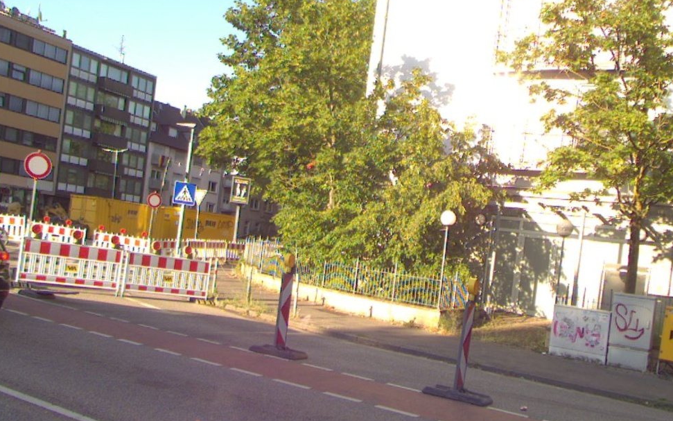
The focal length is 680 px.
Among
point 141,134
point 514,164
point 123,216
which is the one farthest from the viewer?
point 141,134

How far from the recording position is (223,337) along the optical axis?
11.5 metres

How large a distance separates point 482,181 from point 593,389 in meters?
9.76

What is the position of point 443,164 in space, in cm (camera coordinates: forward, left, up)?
(1730, -271, 110)

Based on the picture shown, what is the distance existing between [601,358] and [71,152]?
66.7m

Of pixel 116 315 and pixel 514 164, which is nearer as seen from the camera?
pixel 116 315

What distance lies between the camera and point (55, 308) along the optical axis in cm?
1237

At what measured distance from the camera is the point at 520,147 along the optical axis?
23.7 metres

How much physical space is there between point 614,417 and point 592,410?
52cm

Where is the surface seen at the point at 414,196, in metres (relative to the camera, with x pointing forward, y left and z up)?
(17.94, -2.06, 0.34)

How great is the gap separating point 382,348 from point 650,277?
7237mm

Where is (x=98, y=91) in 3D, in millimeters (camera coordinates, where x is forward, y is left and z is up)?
(73706, 25020, 11969)

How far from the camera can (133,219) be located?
46144 mm

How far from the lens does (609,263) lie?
18607mm

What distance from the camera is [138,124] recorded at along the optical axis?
78592 millimetres

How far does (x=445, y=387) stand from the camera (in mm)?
8677

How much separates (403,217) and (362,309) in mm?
2637

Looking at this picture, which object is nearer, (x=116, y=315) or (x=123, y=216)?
(x=116, y=315)

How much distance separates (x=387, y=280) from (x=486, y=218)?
14.5 feet

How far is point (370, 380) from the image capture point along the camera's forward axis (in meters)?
9.00

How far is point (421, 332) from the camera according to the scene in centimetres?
1536

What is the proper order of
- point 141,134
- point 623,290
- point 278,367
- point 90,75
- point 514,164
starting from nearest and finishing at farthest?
point 278,367 → point 623,290 → point 514,164 → point 90,75 → point 141,134

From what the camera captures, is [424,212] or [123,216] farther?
[123,216]
